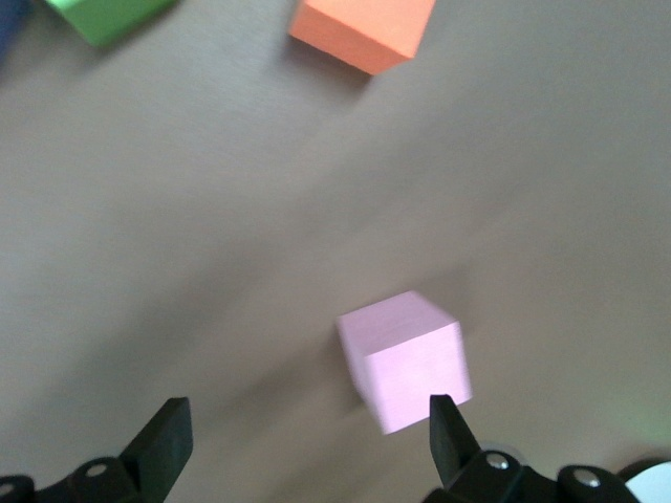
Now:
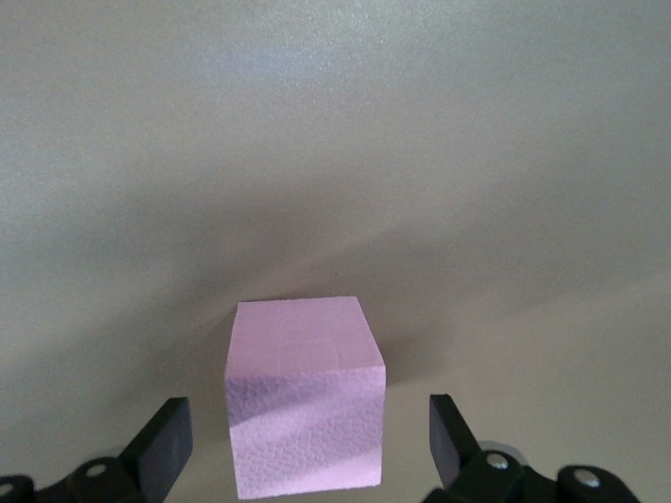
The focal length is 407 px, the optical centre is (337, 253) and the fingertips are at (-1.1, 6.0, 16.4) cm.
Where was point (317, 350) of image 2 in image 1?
[410, 326]
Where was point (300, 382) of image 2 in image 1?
[412, 346]
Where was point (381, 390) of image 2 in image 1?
[459, 338]
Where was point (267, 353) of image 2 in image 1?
[382, 337]
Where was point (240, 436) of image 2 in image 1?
[383, 392]
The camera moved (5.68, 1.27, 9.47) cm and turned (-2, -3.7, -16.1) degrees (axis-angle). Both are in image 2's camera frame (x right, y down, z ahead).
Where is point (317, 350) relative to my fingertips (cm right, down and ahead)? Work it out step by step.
Same point in image 1: (410, 326)
Lens distortion: small
With the camera's turn undone = (410, 326) rotated by (2, 3.7, 16.1) degrees = (415, 333)
Disparity in x = 415 - 317 = 98 px
Pixels from centre = 415 - 337 = 78 px
Depth = (focal length × move right - pixels from centre × move ahead) / disparity = (407 × 5.68 - 78 × 9.47) / 98 = (2311.76 - 738.66) / 98 = 1573.1 / 98 = 16.1 cm
Right of the camera = (x - centre x) × depth / focal length = (317 - 337) × 16.1 / 407 = -0.8 cm
Down from the camera = (y - centre y) × depth / focal length = (350 - 253) × 16.1 / 407 = 3.8 cm
From the fingertips = (right, down, depth) - fingertips = (-0.8, 3.8, 16.1) - (-1.1, 6.0, 16.4) = (0.3, -2.2, -0.3) cm
Between the fingers? no
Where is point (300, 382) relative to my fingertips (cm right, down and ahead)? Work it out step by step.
Same point in image 1: (412, 346)
Lens distortion: small
With the camera's turn undone = (412, 346) rotated by (2, 3.7, 16.1) degrees = (411, 353)
Disparity in x = 411 - 300 = 111 px
Pixels from centre = 411 - 337 = 74 px
Depth = (focal length × move right - pixels from centre × move ahead) / disparity = (407 × 5.68 - 74 × 9.47) / 111 = (2311.76 - 700.78) / 111 = 1610.98 / 111 = 14.5 cm
Right of the camera = (x - centre x) × depth / focal length = (300 - 337) × 14.5 / 407 = -1.3 cm
Down from the camera = (y - centre y) × depth / focal length = (382 - 253) × 14.5 / 407 = 4.6 cm
From the fingertips = (right, down, depth) - fingertips = (-1.3, 4.6, 14.5) - (-1.1, 6.0, 16.4) = (-0.2, -1.4, -1.9) cm
Between the fingers? maybe
